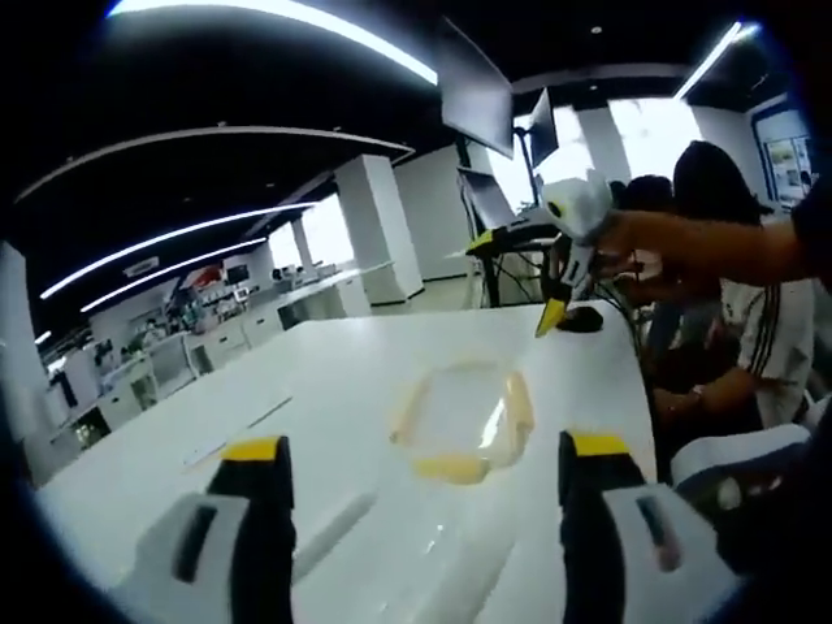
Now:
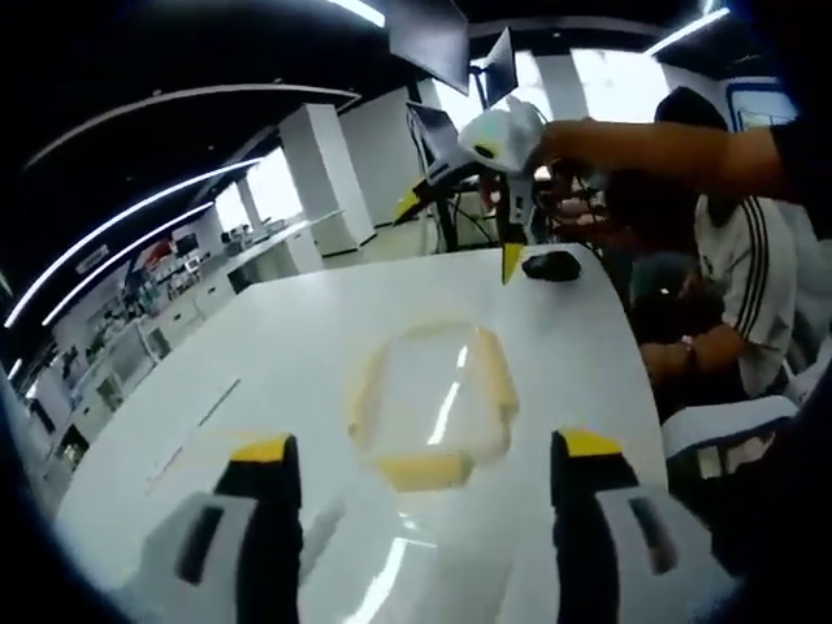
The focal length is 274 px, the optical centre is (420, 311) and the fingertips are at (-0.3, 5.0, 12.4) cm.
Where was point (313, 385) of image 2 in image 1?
[362, 404]
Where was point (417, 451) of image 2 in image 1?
[446, 454]
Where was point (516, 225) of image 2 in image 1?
[566, 286]
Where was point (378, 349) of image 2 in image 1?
[421, 378]
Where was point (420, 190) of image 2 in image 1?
[478, 250]
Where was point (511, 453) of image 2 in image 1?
[524, 459]
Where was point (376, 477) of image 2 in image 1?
[411, 472]
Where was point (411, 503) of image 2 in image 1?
[437, 493]
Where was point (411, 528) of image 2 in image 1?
[434, 512]
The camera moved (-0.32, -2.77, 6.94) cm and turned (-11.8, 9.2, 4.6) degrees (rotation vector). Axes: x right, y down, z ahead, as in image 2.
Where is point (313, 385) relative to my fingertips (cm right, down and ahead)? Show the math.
In image 1: (362, 404)
Lens distortion: small
Without the rotation = (362, 404) rotated by (11.8, -9.2, -4.6) degrees = (324, 353)
Disparity in y = 353 - 385 = -32 px
Pixels from centre = 353 - 311 = 42 px
Depth = (focal length × move down - pixels from centre × move ahead) / disparity = (274 × (-2.77) - 42 × 6.94) / (-32) = (-758.98 - 291.48) / (-32) = -1050.46 / (-32) = 32.8 cm
Right of the camera ≈ -13.9 cm
Down from the camera ≈ 9.7 cm
From the fingertips = (right, down, depth) - fingertips = (-13.9, 9.7, 32.8) - (-0.3, 5.0, 12.4) = (-13.6, 4.7, 20.4) cm
Would the fingertips close on that exact spot? no
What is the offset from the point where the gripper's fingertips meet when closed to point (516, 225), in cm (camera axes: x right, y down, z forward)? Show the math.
In image 1: (566, 286)
Lens distortion: too large to triangulate
Depth ≈ 28.4 cm
Right of the camera ≈ 10.8 cm
Down from the camera ≈ -9.6 cm
From the fingertips = (right, down, depth) - fingertips = (10.8, -9.6, 28.4) - (-0.3, 5.0, 12.4) = (11.1, -14.6, 16.0) cm
Would the fingertips close on that exact spot? no
